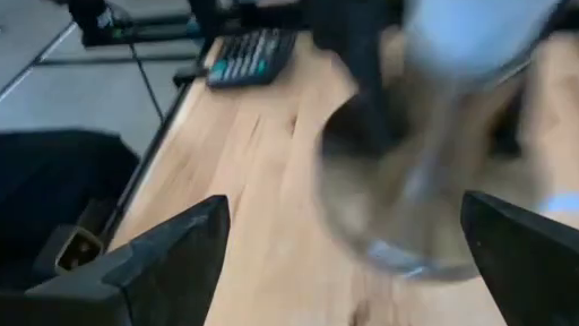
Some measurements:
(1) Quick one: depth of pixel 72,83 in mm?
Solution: approx. 2348 mm
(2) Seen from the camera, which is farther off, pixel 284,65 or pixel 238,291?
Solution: pixel 284,65
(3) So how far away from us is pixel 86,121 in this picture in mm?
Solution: approx. 2048 mm
